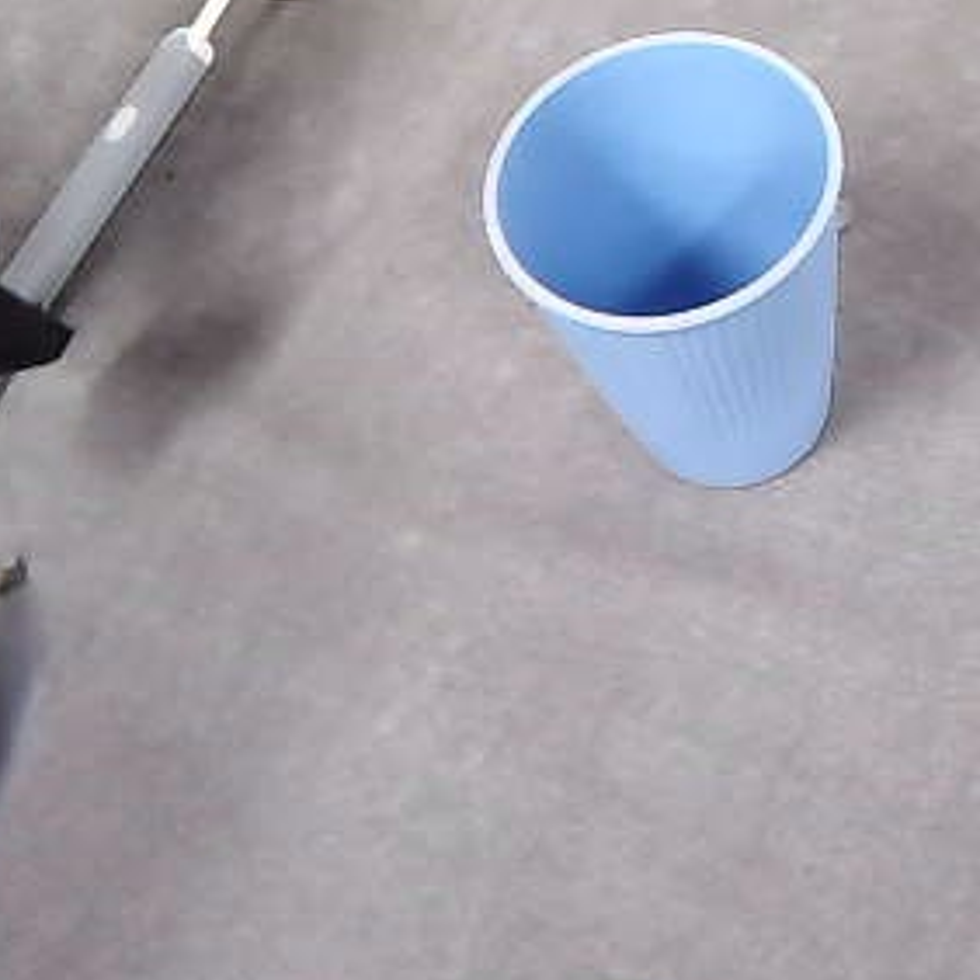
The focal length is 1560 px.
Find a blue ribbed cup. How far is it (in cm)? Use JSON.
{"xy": [662, 182], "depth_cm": 40.2}
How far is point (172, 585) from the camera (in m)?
0.446
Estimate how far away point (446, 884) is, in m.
0.384
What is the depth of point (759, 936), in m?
0.362
